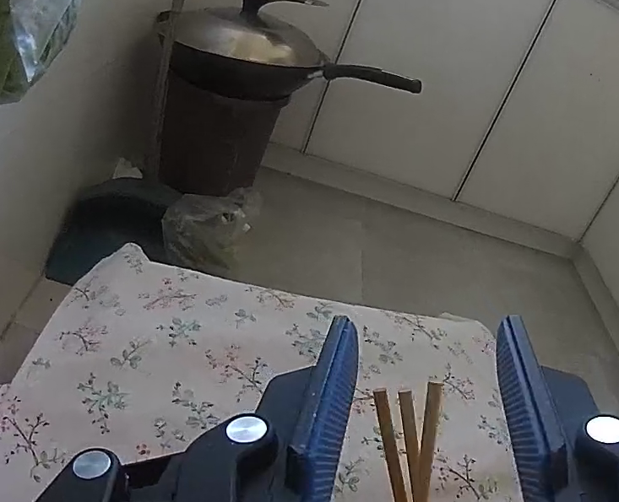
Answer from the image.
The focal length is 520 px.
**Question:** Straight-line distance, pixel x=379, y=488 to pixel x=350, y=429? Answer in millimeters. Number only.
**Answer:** 65

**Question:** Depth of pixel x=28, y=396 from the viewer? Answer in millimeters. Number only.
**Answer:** 394

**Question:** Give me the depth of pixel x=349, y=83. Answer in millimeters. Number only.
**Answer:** 1158

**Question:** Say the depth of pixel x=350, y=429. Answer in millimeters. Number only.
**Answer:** 466

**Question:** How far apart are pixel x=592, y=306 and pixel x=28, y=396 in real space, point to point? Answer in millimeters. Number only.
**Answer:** 1326

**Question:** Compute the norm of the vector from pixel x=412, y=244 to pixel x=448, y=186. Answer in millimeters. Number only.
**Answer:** 185

